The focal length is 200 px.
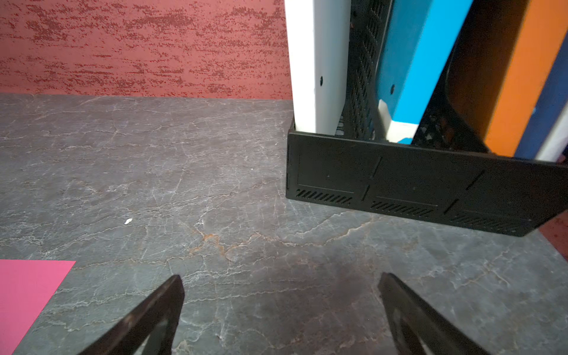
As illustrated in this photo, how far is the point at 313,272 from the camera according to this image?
185 mm

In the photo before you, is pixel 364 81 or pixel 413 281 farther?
pixel 364 81

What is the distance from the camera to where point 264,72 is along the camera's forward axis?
0.402 metres

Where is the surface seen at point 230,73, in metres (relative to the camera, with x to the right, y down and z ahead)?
(-0.102, -0.190, 0.406)

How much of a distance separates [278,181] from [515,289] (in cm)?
24.3

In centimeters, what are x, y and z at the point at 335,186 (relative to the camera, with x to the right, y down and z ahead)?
(5.9, 1.3, 21.2)

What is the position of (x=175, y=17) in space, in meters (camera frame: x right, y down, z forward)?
(-0.184, -0.254, 0.348)

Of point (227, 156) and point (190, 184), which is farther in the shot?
point (227, 156)

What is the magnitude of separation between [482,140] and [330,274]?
0.170 metres

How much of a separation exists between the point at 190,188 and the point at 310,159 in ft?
0.516

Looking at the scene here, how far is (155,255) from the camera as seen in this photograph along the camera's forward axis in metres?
0.195

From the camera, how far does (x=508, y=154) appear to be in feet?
0.539

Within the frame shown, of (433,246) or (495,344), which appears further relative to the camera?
(433,246)

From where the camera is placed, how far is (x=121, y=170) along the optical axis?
10.78 inches

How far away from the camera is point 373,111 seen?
22.0 cm

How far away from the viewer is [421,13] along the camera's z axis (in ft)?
0.443

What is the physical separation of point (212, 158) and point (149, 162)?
0.088 m

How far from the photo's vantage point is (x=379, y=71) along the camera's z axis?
0.231m

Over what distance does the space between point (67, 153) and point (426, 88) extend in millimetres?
452

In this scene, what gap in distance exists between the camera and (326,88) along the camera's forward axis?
0.207m

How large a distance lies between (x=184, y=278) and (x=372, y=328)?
163 mm

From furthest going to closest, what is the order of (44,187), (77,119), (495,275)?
(77,119)
(44,187)
(495,275)

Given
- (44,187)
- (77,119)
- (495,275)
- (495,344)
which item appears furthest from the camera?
(77,119)
